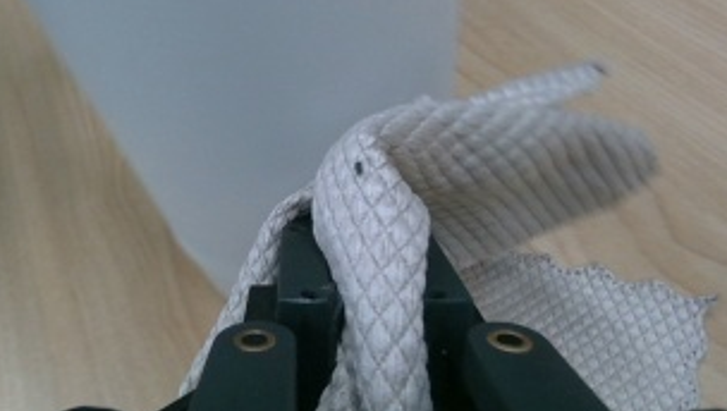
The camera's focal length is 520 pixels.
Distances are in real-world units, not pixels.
est. distance pixel (658, 65) to pixel (716, 218): 6.6cm
pixel (661, 354) z distance from camera: 11.3cm
dist pixel (527, 261) to pixel (541, 182): 3.5cm
camera range to pixel (541, 182): 11.2cm
pixel (721, 53) distance from lens: 19.9cm
measured distance pixel (721, 53) to pixel (290, 261): 18.7cm
farther item, pixel (658, 65) vs pixel (527, 261): pixel (658, 65)
pixel (716, 218) z distance from camera: 16.1cm
